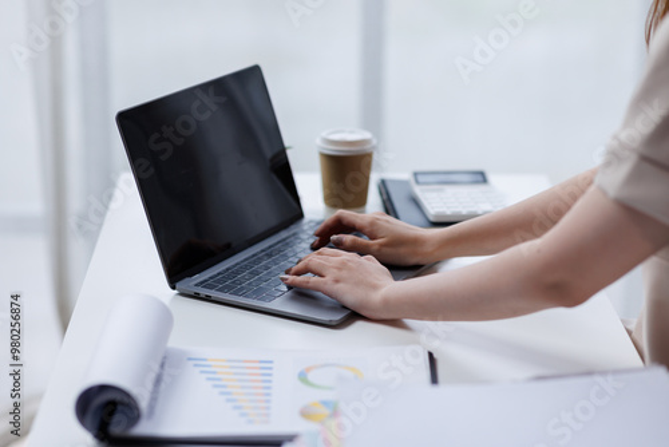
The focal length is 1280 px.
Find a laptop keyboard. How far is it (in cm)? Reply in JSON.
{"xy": [264, 268], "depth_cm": 164.8}
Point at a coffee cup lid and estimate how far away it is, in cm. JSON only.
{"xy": [345, 142], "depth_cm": 185.2}
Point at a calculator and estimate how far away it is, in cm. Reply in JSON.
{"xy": [455, 194], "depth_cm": 186.5}
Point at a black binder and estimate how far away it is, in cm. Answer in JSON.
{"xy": [403, 202], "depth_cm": 186.2}
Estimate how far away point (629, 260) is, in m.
1.342
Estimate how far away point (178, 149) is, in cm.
163.5
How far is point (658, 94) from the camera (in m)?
1.315
